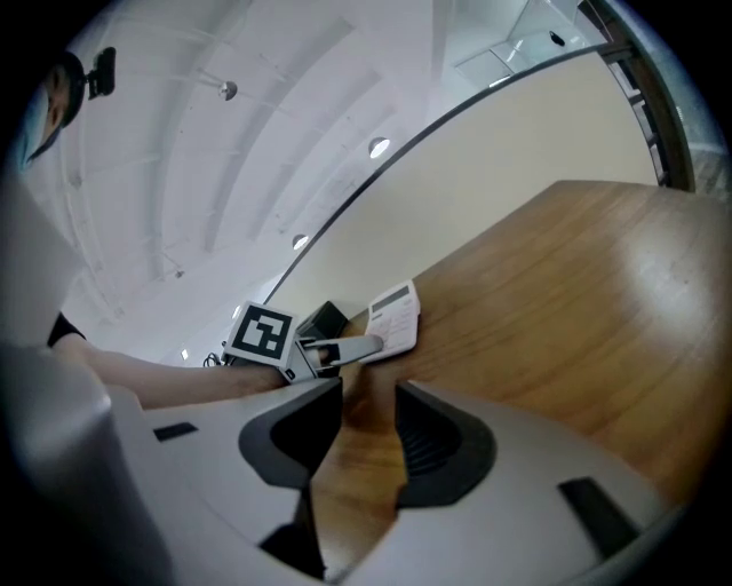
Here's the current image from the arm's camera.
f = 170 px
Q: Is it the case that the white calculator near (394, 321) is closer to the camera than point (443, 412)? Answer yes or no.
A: No
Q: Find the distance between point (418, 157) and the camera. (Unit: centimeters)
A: 31.4 centimeters, roughly.
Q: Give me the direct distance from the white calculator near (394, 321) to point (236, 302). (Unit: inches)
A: Around 228.1 inches.
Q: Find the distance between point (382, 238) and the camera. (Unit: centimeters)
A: 42.3 centimeters, roughly.
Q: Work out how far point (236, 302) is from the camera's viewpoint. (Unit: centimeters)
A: That's 448.6 centimeters.
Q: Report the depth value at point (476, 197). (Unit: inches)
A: About 12.6 inches from the camera.
